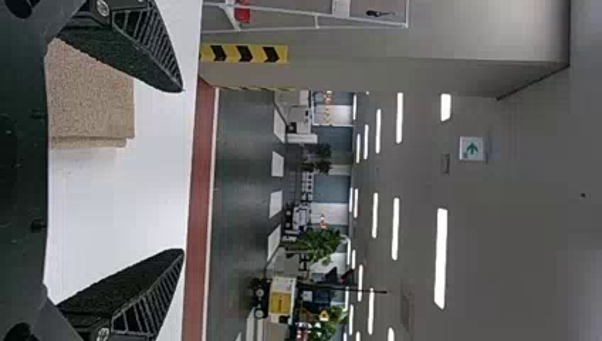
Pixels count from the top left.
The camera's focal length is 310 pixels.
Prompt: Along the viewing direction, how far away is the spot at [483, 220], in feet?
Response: Maybe 9.9 ft.

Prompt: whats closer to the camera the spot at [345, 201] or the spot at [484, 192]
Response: The spot at [484, 192] is closer.

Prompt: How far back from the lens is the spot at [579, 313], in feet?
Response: Close to 6.1 ft.

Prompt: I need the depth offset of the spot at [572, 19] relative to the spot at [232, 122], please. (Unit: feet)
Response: Estimated -5.9 ft.

